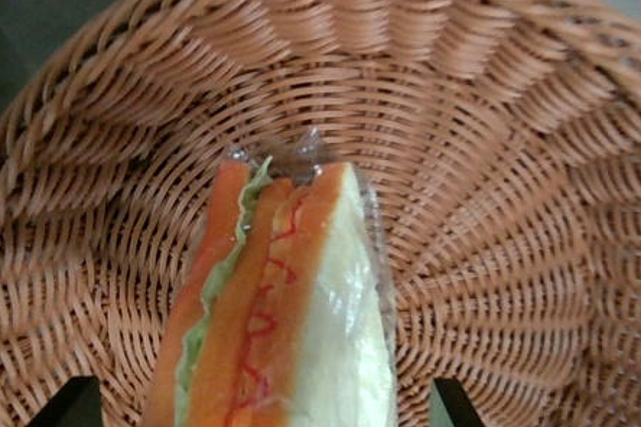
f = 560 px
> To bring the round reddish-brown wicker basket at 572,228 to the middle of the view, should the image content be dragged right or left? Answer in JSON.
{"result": "left"}
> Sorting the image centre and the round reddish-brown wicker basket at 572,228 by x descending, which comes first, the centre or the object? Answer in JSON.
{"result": "the object"}
